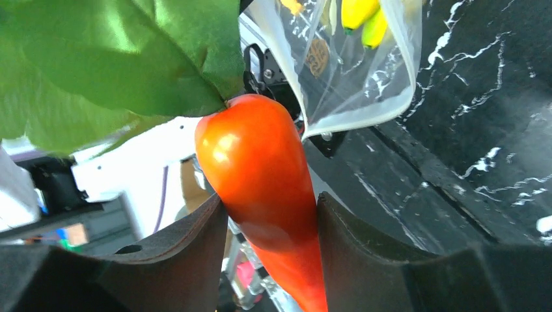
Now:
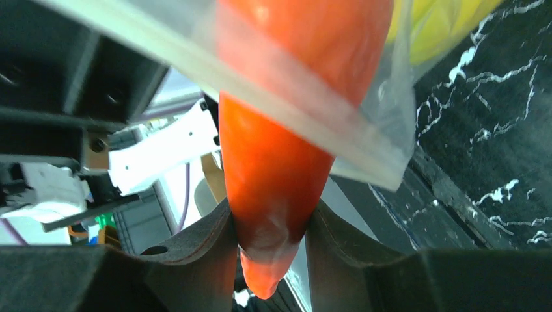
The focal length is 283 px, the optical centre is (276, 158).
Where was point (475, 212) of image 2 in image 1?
[462, 190]
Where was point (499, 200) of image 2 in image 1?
[483, 170]
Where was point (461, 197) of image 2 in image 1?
[448, 175]
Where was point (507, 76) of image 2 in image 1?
[479, 53]
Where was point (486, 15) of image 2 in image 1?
[455, 2]
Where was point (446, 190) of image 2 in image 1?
[434, 171]
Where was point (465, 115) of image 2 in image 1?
[446, 94]
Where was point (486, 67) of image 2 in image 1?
[460, 47]
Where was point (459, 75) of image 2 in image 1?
[437, 57]
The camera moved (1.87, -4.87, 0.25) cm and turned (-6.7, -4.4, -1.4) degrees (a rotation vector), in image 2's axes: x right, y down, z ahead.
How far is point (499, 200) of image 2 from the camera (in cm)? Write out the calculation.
In image 1: (483, 170)
Lens distortion: small
With the camera's turn undone = (483, 170) rotated by (6.7, 4.4, 1.4) degrees = (519, 142)
Parallax in y = 142 - 200 = -58 px
Pixels from centre = 142 - 158 = -16 px
Depth = (focal length * move down - pixels from centre * move ahead) / parallax = (283 * (-4.87) - (-16) * 0.25) / (-58) = (-1378.21 - (-4)) / (-58) = -1374.21 / (-58) = 23.7 cm
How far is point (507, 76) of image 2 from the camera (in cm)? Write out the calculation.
In image 1: (479, 53)
Lens distortion: small
With the camera's turn undone = (479, 53) rotated by (6.7, 4.4, 1.4) degrees = (530, 11)
Parallax in y = 11 - 76 = -65 px
Pixels from centre = 11 - 158 = -147 px
Depth = (focal length * move down - pixels from centre * move ahead) / parallax = (283 * (-4.87) - (-147) * 0.25) / (-65) = (-1378.21 - (-36.75)) / (-65) = -1341.46 / (-65) = 20.6 cm
